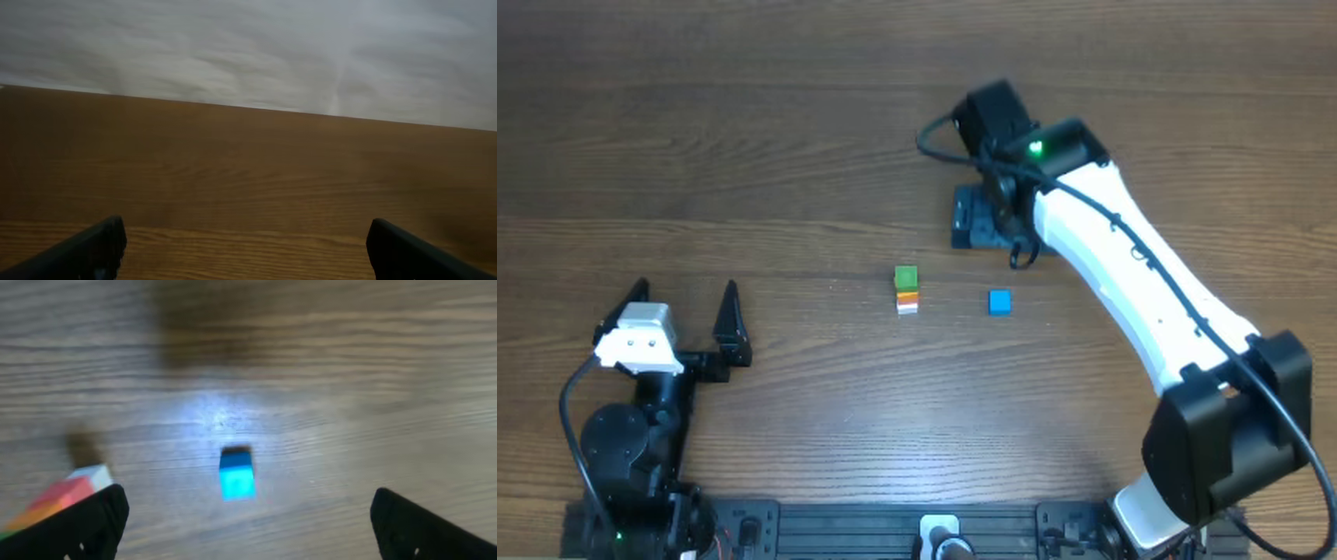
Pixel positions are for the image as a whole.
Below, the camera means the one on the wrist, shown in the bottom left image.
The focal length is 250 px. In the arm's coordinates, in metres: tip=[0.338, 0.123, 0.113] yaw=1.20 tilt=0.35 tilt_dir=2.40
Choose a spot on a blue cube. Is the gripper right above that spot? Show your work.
Blue cube: pixel (236, 473)
Where the gripper would land: (239, 414)
Offset right in the picture ≈ -0.005 m
Offset up in the picture ≈ -0.044 m
Picture right, in the arm's axes = (cos(yaw), sin(yaw)) = (cos(1.20), sin(1.20)) = (0.362, 0.932)
Picture up, in the arm's axes = (-sin(yaw), cos(yaw)) = (-0.932, 0.362)
Move = offset right · picture right + offset up · picture up = -0.005 · (0.362, 0.932) + (-0.044) · (-0.932, 0.362) = (0.039, -0.021) m
Goal = tip + move = (0.338, 0.123) + (0.039, -0.021) = (0.377, 0.102) m
Length of the move = √(0.039² + (-0.021)²) = 0.044 m
Lined up (within 0.02 m)? 0.044 ≥ 0.02, so no
